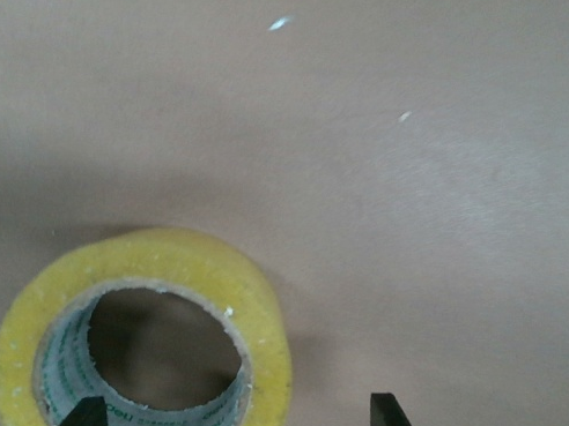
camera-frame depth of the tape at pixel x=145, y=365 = 0.203 m
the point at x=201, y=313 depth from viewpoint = 0.203 m
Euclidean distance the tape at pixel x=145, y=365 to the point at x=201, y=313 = 0.037 m
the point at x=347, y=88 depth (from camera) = 0.200 m
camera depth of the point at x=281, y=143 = 0.200 m
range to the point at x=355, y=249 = 0.205 m
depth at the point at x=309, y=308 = 0.205 m
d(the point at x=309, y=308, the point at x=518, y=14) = 0.159 m
